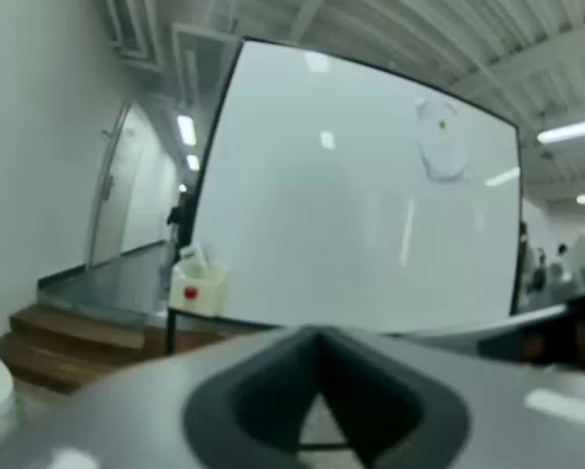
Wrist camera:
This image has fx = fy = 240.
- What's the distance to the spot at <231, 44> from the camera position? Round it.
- Estimated at 172 centimetres.
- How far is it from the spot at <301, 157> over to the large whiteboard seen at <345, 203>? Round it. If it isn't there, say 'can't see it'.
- Approximately 19 centimetres.
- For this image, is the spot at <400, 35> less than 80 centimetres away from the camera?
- No
